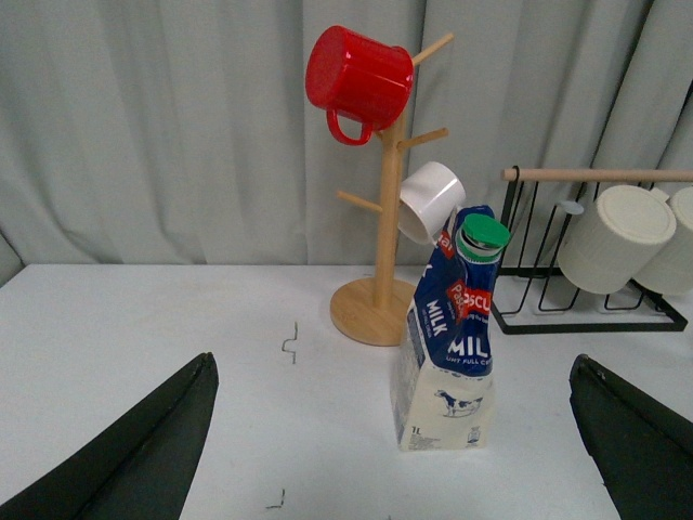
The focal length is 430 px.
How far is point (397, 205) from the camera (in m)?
0.452
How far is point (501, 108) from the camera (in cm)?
48.3
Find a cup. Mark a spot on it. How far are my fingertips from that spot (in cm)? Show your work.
Where the fingertips would meet: at (384, 358), depth ~ 10.2 cm
Cup: at (360, 78), depth ~ 34.4 cm
Forward = object depth - fingertip depth = 34.4 - 10.2 = 24.2 cm
Right of the fingertips ~ 0.2 cm
Down from the fingertips ~ -17.2 cm
Total distance = sqrt(forward**2 + right**2 + down**2) = sqrt(24.2**2 + 0.2**2 + (-17.2)**2) = 29.7 cm
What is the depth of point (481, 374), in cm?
29.7
